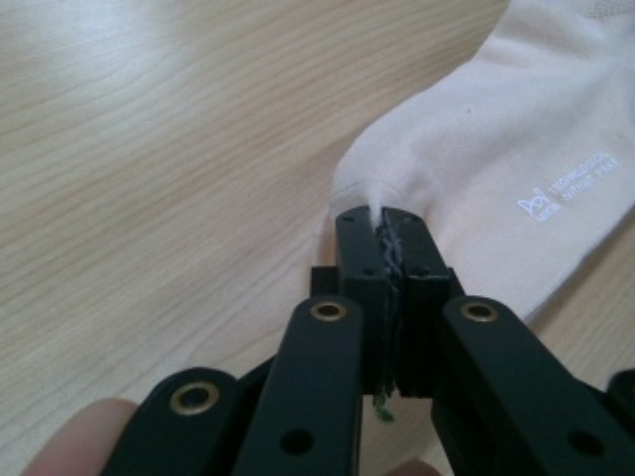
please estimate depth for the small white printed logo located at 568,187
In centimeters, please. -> 15.7
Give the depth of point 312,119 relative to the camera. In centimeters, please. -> 18.7
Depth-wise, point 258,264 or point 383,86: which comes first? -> point 258,264
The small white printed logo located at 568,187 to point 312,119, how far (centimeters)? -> 10.6
